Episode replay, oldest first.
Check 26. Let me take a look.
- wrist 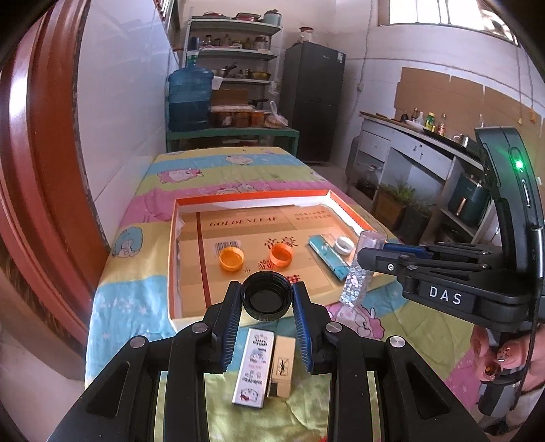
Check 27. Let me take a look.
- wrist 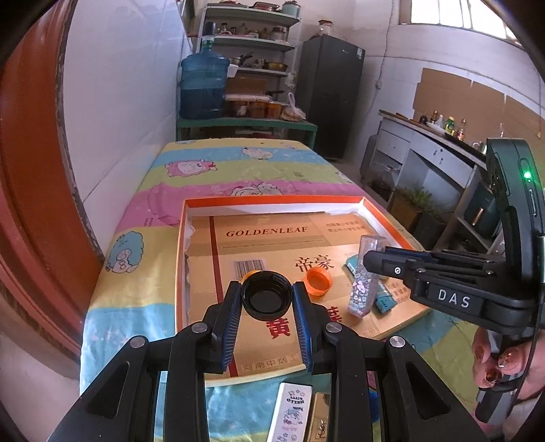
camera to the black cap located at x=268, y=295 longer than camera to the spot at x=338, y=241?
No.
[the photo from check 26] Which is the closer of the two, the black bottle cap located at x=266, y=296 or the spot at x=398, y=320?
black bottle cap located at x=266, y=296
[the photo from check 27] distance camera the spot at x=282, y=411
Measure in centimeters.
11.2
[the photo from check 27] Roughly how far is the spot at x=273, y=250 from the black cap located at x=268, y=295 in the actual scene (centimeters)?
12.9
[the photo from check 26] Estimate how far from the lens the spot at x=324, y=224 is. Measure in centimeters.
36.1
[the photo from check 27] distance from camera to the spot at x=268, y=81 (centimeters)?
191.8
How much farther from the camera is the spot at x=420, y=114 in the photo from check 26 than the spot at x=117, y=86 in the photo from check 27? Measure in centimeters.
102.4
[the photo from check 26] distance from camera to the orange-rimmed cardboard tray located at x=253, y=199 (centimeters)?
37.3
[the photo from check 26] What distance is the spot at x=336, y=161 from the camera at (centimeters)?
247.3
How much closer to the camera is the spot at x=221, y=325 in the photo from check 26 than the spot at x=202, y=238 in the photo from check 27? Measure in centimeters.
17.2
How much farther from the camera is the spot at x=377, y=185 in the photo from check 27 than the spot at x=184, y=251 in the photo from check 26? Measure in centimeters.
127.3
